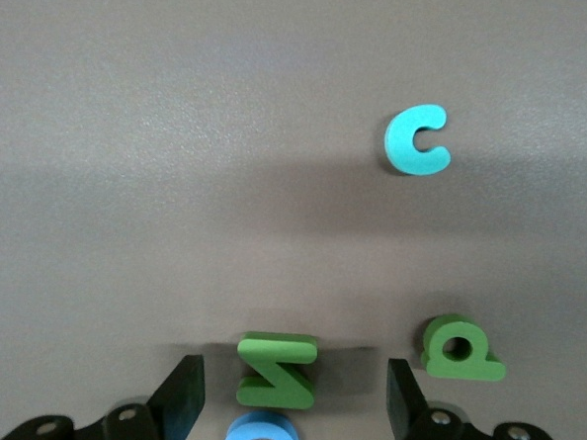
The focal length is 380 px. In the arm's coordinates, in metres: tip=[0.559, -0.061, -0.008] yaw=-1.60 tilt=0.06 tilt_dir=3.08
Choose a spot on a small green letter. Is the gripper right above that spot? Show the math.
Small green letter: at (470, 361)
Spot straight below the gripper: (295, 382)
Offset right in the image ≈ 0.072 m
Offset up in the image ≈ 0.013 m
Image right, in the arm's axes = (cos(yaw), sin(yaw)) = (cos(-1.60), sin(-1.60)) = (-0.029, -1.000)
Image up, in the arm's axes = (-sin(yaw), cos(yaw)) = (1.000, -0.029)
Move = offset right × image right + offset up × image up = 0.072 × (-0.029, -1.000) + 0.013 × (1.000, -0.029) = (0.011, -0.072) m
New position = tip + move = (0.559, -0.061) + (0.011, -0.072) = (0.570, -0.133) m
Length of the move = √(0.011² + (-0.072)²) = 0.073 m
Lined up (within 0.02 m)? 0.073 ≥ 0.02, so no
